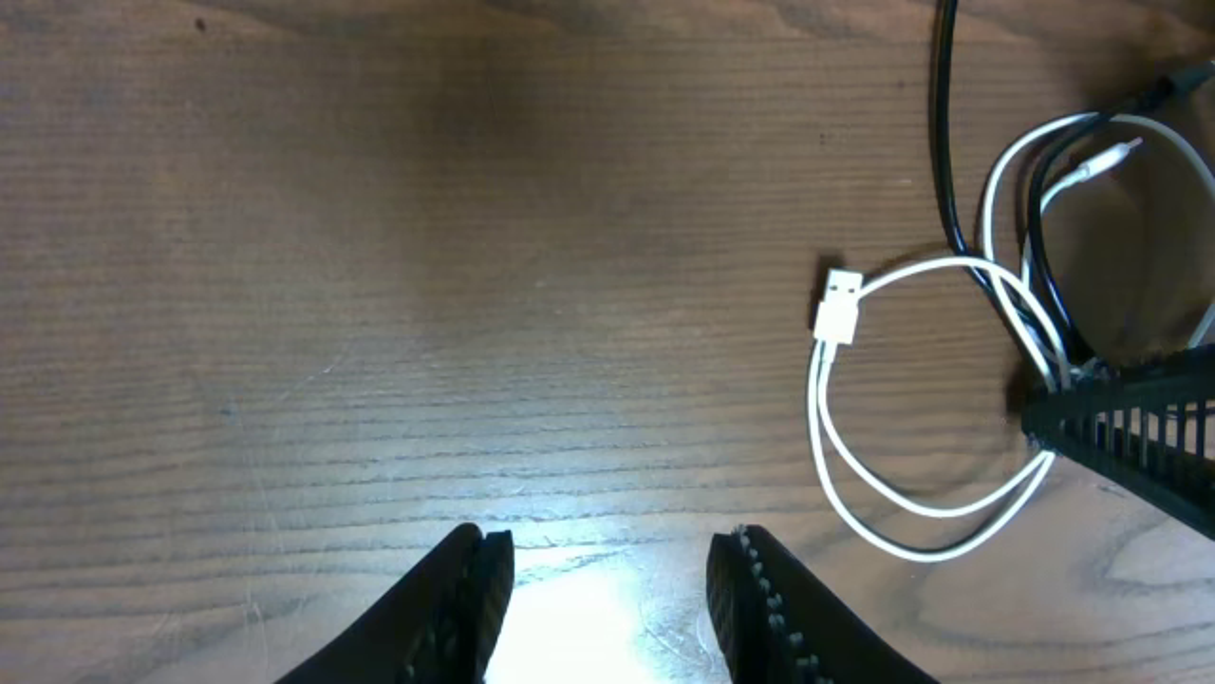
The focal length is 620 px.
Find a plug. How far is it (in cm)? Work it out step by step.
Location: (838, 314)
Endpoints: (833, 340), (842, 271)
Apparent span = sqrt((842 - 833)^2 + (340 - 271)^2) = 70 px
Physical span ≈ 2.6 cm
Distance from the camera = focal length * physical span / apparent span = 620 * 2.6 / 70 = 23.0 cm
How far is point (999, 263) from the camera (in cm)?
24.7
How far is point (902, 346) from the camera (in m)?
0.242
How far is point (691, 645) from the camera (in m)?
0.234
